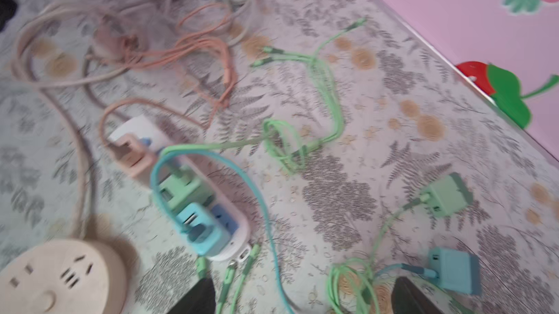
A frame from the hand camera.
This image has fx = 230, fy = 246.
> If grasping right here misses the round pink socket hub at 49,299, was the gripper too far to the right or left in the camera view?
right
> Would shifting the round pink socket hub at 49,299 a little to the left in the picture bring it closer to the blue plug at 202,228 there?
no
